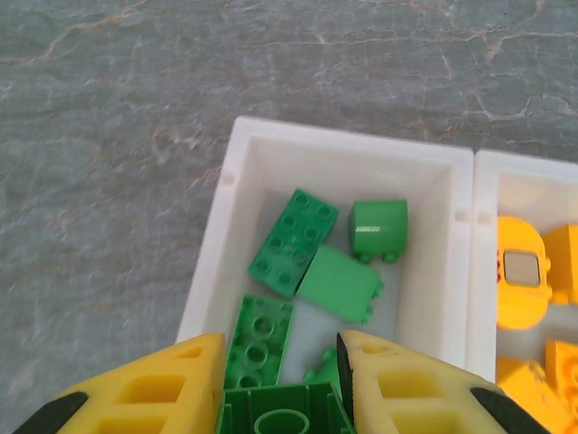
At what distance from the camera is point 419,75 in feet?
0.913

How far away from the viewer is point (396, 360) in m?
0.073

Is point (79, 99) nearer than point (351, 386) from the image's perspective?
No

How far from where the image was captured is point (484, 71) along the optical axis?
277 mm

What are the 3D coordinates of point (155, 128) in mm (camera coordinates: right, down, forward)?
(-100, -69, 275)

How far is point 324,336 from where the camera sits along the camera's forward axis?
0.221 metres

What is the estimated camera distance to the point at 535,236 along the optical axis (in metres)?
0.200

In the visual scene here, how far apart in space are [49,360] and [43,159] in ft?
0.485

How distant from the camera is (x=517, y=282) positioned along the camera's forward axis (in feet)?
0.634

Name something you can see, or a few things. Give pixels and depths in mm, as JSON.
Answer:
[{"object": "small green plastic brick", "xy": [281, 415], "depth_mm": 83}]

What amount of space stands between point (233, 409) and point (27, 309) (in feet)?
0.733

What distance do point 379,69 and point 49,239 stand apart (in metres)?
0.280

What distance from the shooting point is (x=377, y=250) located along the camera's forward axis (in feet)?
0.718

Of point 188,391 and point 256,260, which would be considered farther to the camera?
point 256,260

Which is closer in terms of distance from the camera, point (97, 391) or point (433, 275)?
point (97, 391)

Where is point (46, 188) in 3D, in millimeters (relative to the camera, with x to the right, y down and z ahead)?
(-179, -22, 264)

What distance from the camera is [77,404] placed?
0.060 m

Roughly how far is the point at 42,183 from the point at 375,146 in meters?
0.245
